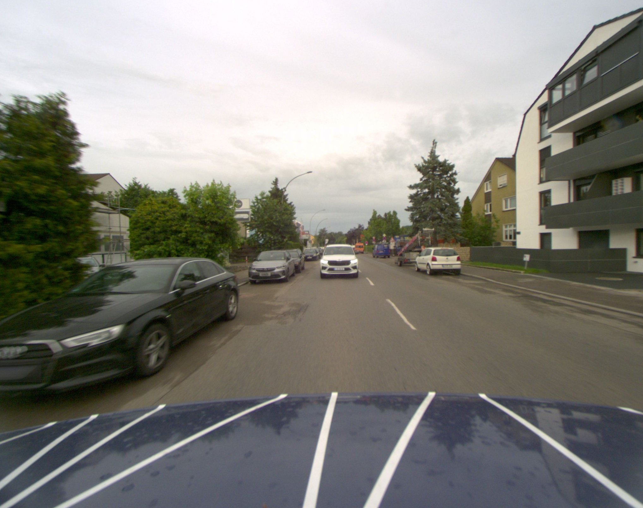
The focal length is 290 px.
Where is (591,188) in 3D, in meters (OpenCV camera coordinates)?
(13.32, -3.23, 13.47)

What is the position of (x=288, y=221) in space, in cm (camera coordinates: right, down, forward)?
(-336, -335, 2999)

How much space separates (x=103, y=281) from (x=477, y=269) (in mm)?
17923

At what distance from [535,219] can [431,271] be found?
10718 millimetres

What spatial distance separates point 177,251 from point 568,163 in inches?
793

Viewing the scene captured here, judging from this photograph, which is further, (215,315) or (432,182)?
(432,182)

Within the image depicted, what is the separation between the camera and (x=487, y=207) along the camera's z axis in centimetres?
3385

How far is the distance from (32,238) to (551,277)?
17291 millimetres

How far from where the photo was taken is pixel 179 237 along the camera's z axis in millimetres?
13025

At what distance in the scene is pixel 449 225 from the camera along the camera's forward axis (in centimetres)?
2787

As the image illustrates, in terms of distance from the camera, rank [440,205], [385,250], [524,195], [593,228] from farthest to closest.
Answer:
[385,250], [440,205], [524,195], [593,228]

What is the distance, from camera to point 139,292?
5418mm

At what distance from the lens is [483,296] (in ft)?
30.2

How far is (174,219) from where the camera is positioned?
43.1 feet

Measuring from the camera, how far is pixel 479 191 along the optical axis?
35168 mm

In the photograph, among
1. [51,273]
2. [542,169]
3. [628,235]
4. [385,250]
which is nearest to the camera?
[51,273]

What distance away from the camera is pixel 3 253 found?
4.88 metres

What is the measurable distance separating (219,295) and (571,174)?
18042 mm

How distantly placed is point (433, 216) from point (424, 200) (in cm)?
295

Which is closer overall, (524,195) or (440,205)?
(524,195)

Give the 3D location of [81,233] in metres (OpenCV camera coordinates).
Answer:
(-5.08, -0.44, 6.38)

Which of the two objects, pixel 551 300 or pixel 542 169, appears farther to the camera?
pixel 542 169

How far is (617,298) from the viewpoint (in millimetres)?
7989
